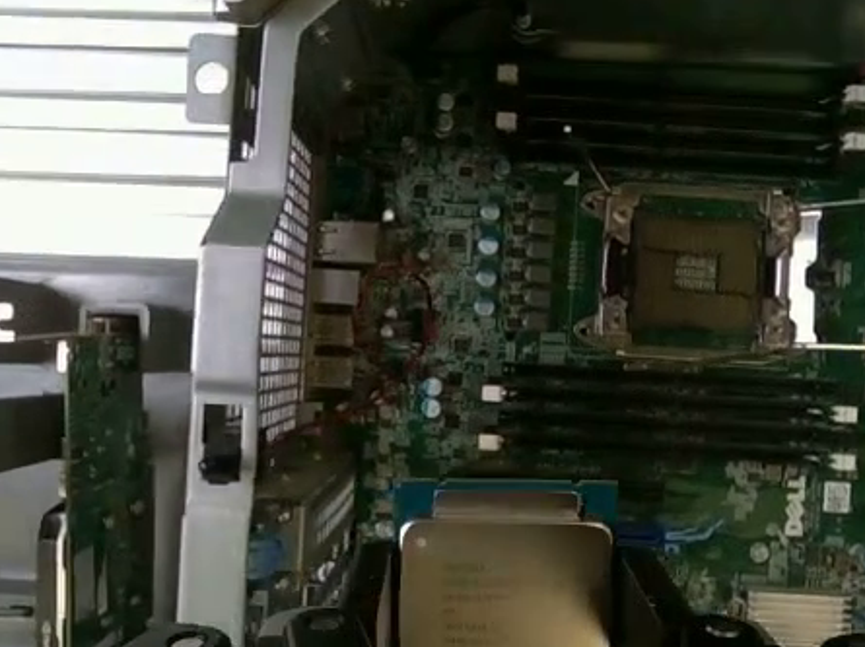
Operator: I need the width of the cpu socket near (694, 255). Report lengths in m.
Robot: 0.083 m
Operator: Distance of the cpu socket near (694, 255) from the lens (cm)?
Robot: 34.0 cm
